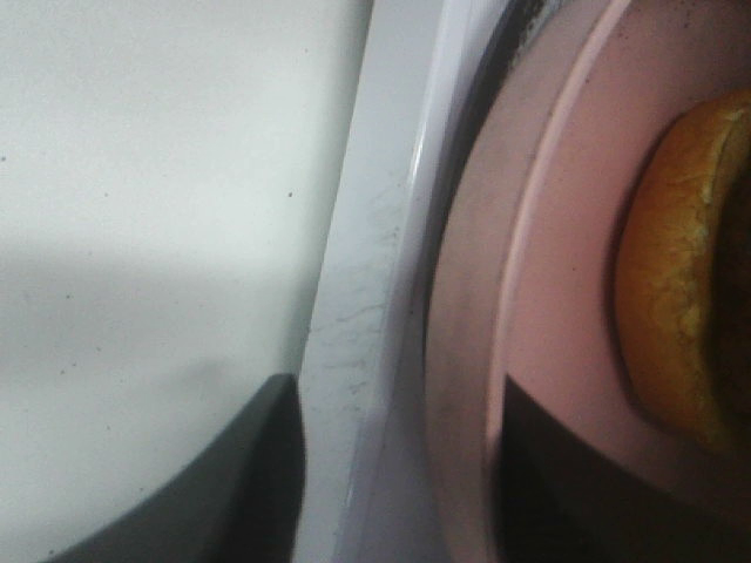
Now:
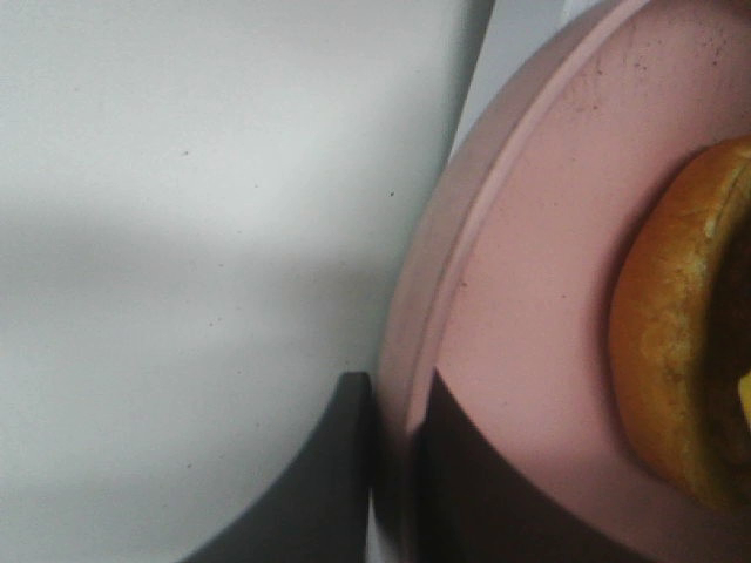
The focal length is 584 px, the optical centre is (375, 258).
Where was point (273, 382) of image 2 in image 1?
[175, 433]
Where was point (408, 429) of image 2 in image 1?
on the gripper
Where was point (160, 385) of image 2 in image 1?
[20, 451]
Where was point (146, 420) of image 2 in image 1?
[5, 497]
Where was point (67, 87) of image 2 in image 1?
out of view
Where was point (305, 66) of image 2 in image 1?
[176, 48]
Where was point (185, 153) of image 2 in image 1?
[25, 159]
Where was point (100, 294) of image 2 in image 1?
out of view
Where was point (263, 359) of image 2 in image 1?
[158, 406]
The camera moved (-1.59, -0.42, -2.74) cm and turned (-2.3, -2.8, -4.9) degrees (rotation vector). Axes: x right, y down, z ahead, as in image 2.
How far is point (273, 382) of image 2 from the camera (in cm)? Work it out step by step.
Same point in image 1: (175, 433)
Lens distortion: small
Corrected for the turn = (175, 433) rotated by (2.3, 2.8, 4.9) degrees = (195, 389)
Disparity in x = 195 − 273 = -78 px
Pixels from centre = 195 − 375 = -180 px
Depth = (focal length × move right − pixels from centre × move ahead) / disparity = (584 × (-1.59) − (-180) × (-2.74)) / (-78) = (-928.56 − 493.2) / (-78) = -1421.76 / (-78) = 18.2 cm
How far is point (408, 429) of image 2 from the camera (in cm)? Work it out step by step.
Same point in image 1: it moves with the camera, so can't triangulate
Depth by eye ≈ 9.4 cm
